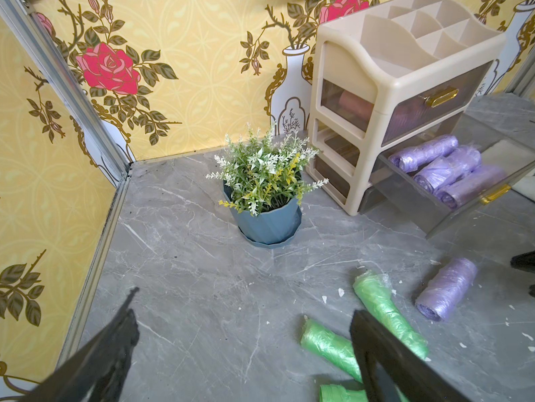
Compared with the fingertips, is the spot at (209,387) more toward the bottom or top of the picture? bottom
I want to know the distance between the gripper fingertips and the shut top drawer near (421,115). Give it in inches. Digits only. 15.2
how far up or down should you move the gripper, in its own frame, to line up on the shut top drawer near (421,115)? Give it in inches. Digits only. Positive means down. -1.5
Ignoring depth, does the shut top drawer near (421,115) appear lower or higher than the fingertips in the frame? higher
